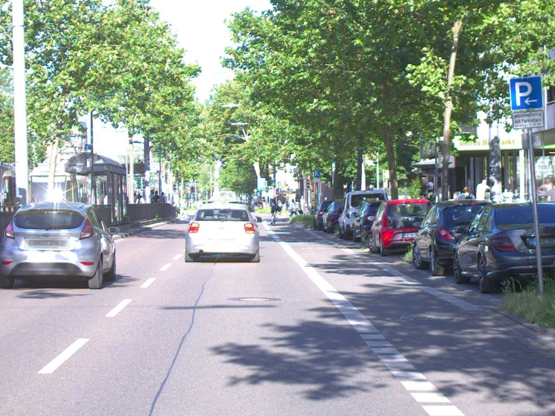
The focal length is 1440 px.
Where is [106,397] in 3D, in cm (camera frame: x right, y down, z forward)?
(-127, 140, 1070)

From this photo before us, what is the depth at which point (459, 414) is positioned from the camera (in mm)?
10127

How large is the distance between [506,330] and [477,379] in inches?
174

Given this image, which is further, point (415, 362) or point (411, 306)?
point (411, 306)

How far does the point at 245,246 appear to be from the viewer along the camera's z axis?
33123mm

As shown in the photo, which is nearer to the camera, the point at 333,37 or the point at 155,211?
the point at 333,37

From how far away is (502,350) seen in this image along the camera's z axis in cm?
1465

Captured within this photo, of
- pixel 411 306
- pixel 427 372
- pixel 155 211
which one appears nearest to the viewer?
pixel 427 372

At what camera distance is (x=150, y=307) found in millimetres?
19584

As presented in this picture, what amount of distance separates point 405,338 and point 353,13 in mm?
25107

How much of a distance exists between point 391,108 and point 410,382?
114ft

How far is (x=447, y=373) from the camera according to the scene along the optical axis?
1251 cm

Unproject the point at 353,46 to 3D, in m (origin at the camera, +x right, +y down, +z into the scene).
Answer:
(2.24, -4.72, 42.44)

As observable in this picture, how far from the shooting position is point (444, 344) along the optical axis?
1499 cm

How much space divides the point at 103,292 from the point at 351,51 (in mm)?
19595

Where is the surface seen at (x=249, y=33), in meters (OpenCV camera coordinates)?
(-0.84, -5.20, 43.14)

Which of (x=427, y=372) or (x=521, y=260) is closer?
(x=427, y=372)

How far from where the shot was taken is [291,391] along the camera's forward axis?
11195mm

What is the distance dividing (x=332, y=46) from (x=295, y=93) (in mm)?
3517

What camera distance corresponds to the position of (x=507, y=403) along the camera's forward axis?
10.7m

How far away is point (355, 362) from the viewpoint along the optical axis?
1329 centimetres

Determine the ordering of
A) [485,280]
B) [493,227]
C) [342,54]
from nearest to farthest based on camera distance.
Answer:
[493,227]
[485,280]
[342,54]

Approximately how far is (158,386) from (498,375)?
3.10m
